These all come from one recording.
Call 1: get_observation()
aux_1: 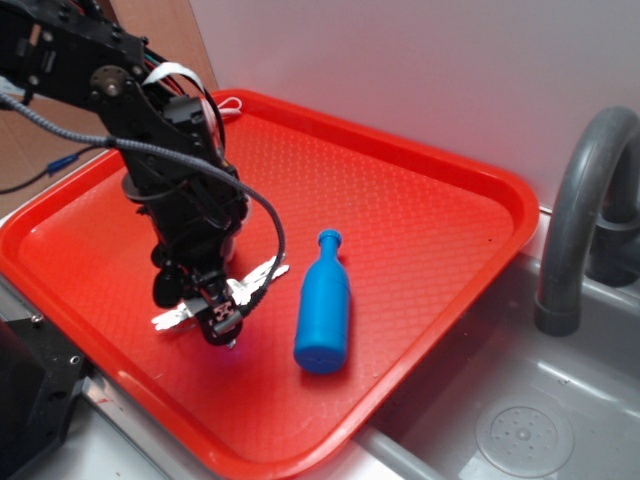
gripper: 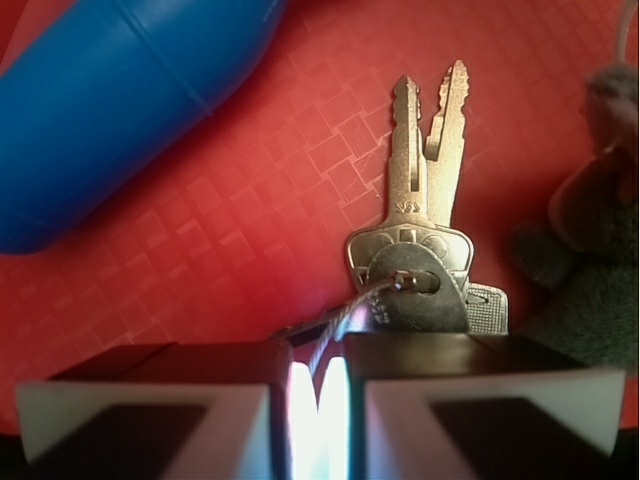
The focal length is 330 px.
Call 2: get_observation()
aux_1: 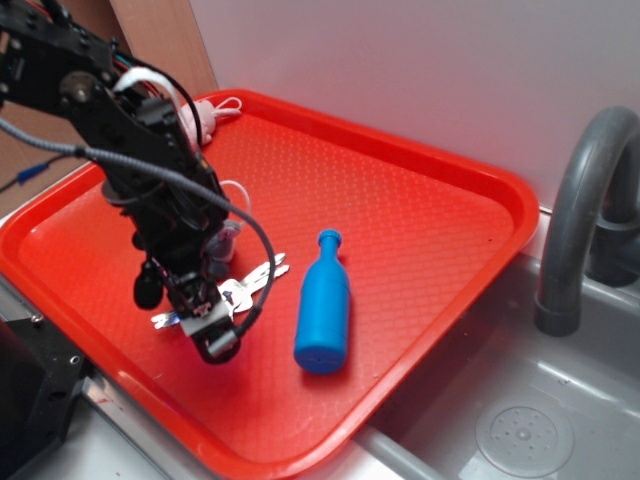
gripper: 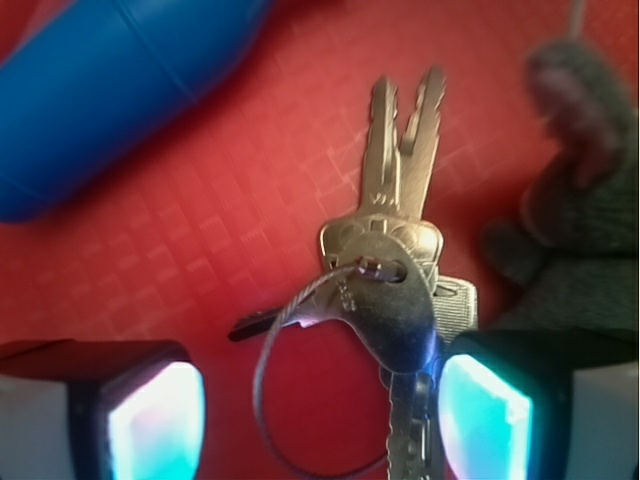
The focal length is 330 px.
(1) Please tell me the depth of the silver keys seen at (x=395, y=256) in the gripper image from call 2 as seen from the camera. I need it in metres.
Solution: approximately 0.079 meters
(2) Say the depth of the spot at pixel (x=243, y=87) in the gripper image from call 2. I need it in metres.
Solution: approximately 0.086 meters
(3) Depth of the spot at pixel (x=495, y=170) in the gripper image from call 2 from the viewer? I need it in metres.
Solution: approximately 0.086 meters
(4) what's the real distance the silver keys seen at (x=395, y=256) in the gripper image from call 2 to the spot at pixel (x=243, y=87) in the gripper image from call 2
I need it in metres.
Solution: approximately 0.059 meters
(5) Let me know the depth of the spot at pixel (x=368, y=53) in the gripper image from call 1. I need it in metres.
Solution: approximately 0.081 meters
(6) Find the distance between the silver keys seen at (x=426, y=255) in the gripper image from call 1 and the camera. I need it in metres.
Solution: approximately 0.077 meters
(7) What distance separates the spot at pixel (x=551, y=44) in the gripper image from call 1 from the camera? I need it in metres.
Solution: approximately 0.081 meters
